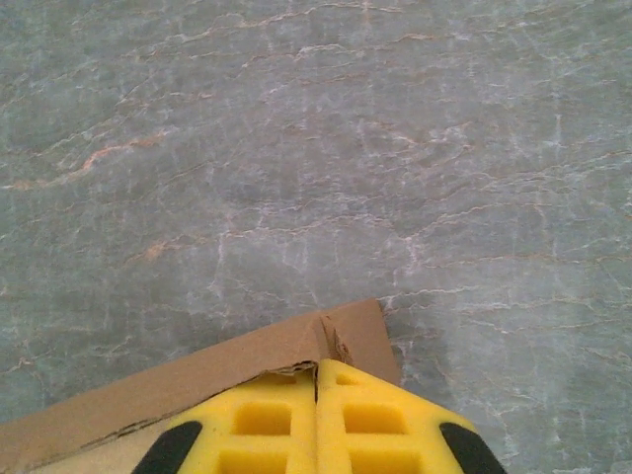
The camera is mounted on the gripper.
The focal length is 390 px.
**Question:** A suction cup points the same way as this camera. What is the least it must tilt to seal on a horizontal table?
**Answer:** 17 deg.

